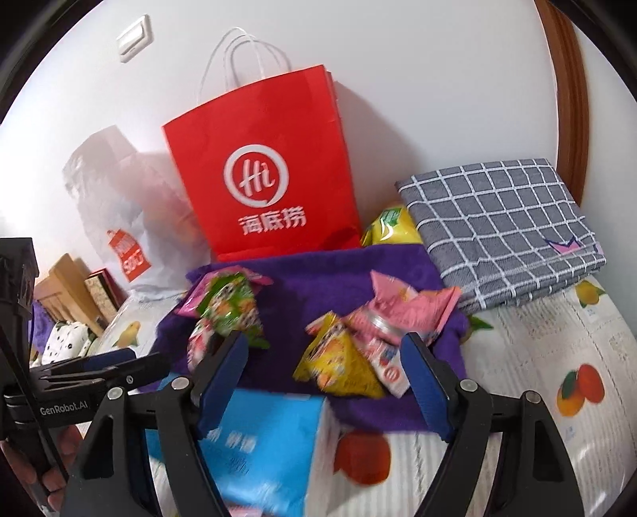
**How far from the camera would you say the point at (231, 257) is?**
approx. 14.3 inches

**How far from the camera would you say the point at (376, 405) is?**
approx. 6.1 inches

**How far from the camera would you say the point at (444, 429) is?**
approx. 2.4 inches

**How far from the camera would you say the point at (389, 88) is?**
approx. 11.3 inches

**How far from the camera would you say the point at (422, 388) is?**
approx. 3.3 inches

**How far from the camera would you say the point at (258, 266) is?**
approx. 13.8 inches

